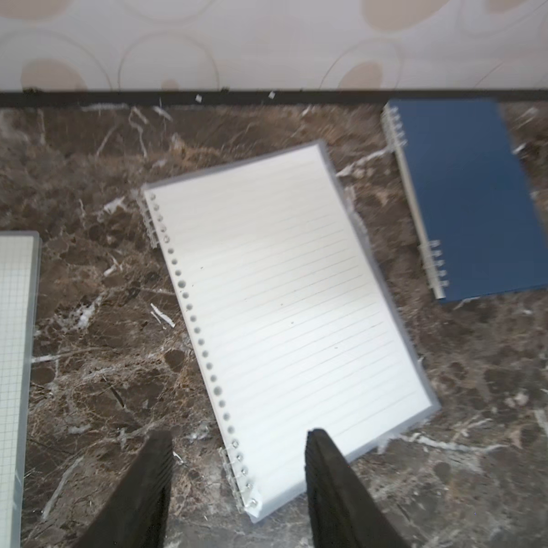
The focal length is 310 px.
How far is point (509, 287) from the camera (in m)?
0.31
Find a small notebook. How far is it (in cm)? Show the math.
Location: (306, 355)
Opposite edges: (195, 354), (389, 295)
Size in pixels = √((389 - 195)² + (354 - 295)²) = 203 px
Actual size ≈ 18.8 cm
Distance = focal length · actual size / size in pixels = 310 · 18.8 / 203 = 28.7 cm
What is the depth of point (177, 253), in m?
0.27
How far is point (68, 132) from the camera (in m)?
0.28
